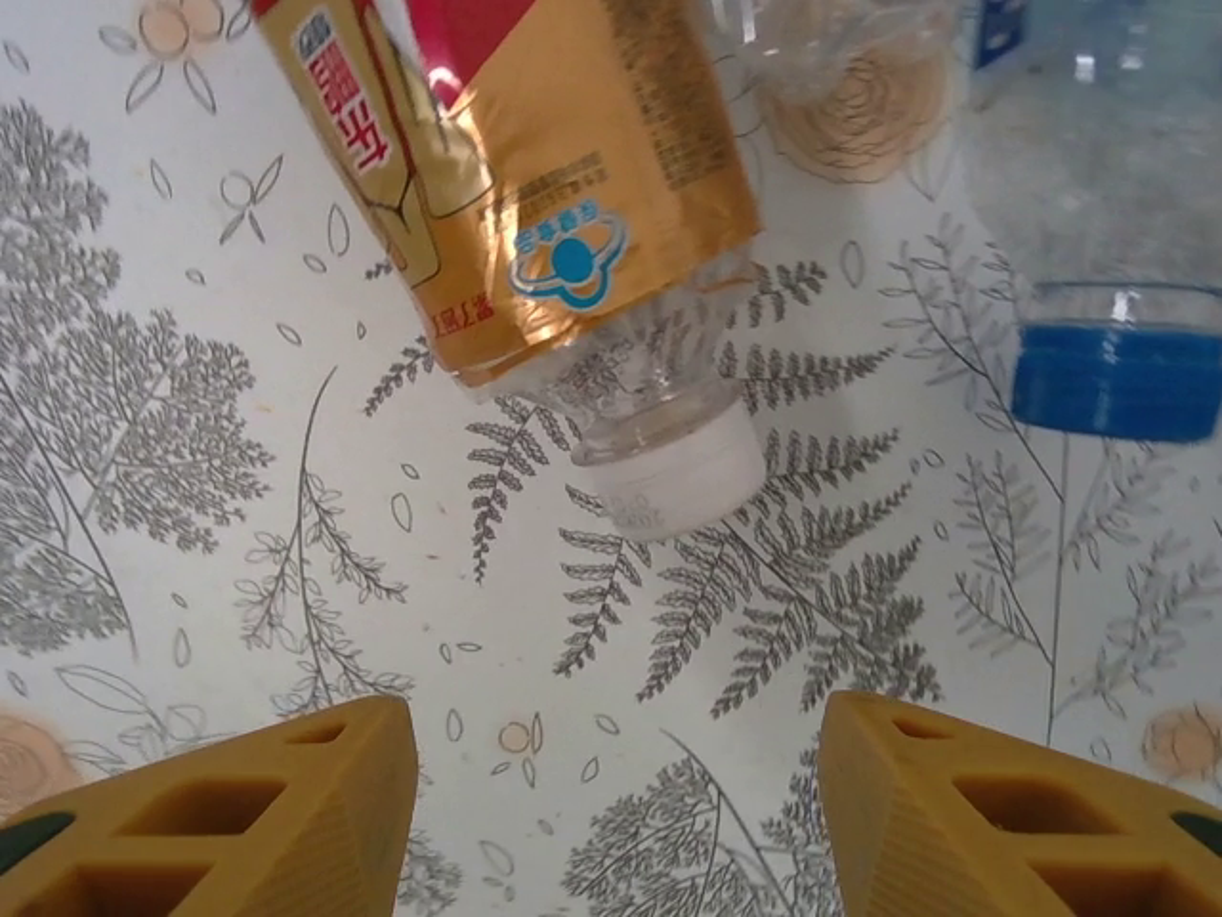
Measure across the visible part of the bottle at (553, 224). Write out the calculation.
Physical size ≈ 5.2 cm
Edges: (416, 298), (729, 131)
Apparent size = sqrt((729 - 416)^2 + (298 - 131)^2) = 355 px
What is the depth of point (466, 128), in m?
0.09
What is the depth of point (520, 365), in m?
0.11
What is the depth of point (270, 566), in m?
0.16
